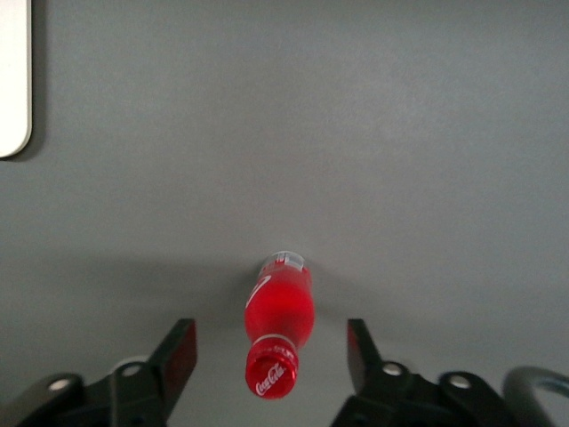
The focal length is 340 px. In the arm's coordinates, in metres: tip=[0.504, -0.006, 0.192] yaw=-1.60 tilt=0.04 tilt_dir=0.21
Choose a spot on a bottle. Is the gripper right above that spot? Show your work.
Bottle: pixel (278, 307)
Spot straight below the gripper: (279, 265)
Gap right in the picture ≈ 0.001 m
Gap up in the picture ≈ -0.013 m
Picture right, in the arm's axes = (cos(yaw), sin(yaw)) = (cos(-1.60), sin(-1.60)) = (-0.029, -1.000)
Picture up, in the arm's axes = (-sin(yaw), cos(yaw)) = (1.000, -0.029)
Move = gap right × picture right + gap up × picture up = 0.001 × (-0.029, -1.000) + (-0.013) × (1.000, -0.029) = (-0.013, -0.001) m
New position = tip + move = (0.504, -0.006) + (-0.013, -0.001) = (0.491, -0.007) m
Distance to move = √((-0.013)² + (-0.001)²) = 0.013 m
Lined up (within 0.02 m)? 0.013 < 0.02, so yes
